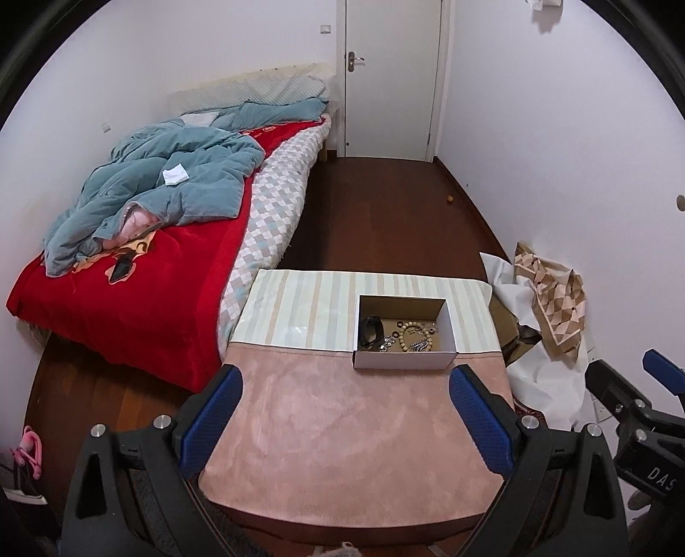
> Locate a striped cloth with one point. Don't guess: give N/A if it isn't shown.
(300, 309)
> Would you say the bed at (141, 274) sits under 0.27 m away from the camera? Don't guess: give N/A if it isn't shown.
No.
> I'm trying to tell which is farther from the camera, the small open cardboard box or the spot at (511, 295). Don't guess: give N/A if it isn't shown.
The spot at (511, 295).
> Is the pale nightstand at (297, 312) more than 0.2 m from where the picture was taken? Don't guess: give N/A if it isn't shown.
N/A
> What's the camera depth reading for the spot at (219, 280)? Roughly is fine.
About 0.54 m.
